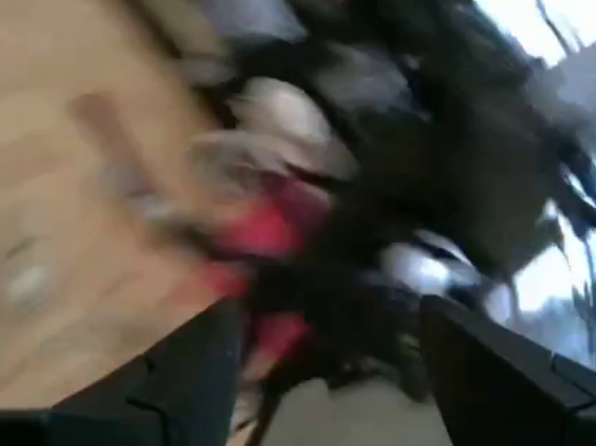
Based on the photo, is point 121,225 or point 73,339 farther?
point 121,225

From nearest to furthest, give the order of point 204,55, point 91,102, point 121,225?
point 121,225 < point 91,102 < point 204,55

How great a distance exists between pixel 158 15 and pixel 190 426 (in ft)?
2.915

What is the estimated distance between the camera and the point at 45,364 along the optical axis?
1.349ft

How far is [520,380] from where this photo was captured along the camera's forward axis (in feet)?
0.220

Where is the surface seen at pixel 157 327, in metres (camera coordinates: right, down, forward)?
(-0.160, 0.119, 0.520)

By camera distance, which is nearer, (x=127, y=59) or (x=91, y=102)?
(x=91, y=102)

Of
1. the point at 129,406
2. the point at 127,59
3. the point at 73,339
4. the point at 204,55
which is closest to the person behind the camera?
the point at 129,406

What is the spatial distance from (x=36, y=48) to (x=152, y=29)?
0.249m

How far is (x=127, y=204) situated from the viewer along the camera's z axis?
57.6 centimetres

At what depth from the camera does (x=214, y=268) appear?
63.1 centimetres

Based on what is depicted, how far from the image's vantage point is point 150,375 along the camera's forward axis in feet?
0.218

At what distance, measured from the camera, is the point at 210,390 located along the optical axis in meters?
0.077

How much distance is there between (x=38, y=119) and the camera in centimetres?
53.6

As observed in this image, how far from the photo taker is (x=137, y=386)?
0.063 m

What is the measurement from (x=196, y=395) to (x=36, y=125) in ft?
1.844

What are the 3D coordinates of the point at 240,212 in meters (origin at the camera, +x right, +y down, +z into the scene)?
(-0.092, -0.016, 0.738)

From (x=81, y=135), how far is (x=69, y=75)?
99 mm

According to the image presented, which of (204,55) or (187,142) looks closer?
(187,142)

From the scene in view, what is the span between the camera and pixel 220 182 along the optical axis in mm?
722

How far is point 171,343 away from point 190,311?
1.670 ft

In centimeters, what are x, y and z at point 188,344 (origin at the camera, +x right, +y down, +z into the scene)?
(-1.8, 2.1, 7.7)

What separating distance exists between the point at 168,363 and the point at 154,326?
0.479 m
